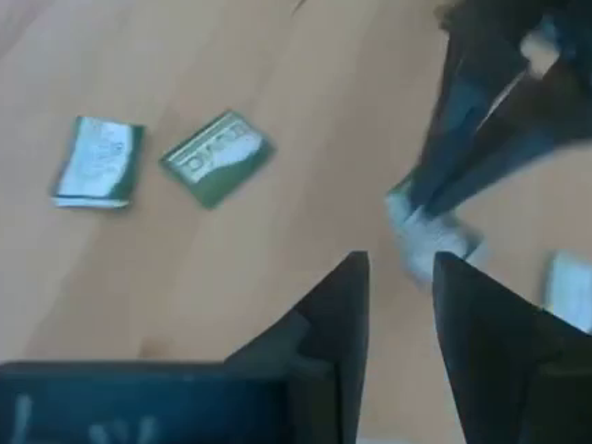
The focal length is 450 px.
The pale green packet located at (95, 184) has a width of 3.7 cm.
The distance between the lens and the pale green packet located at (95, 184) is 23.2 cm.
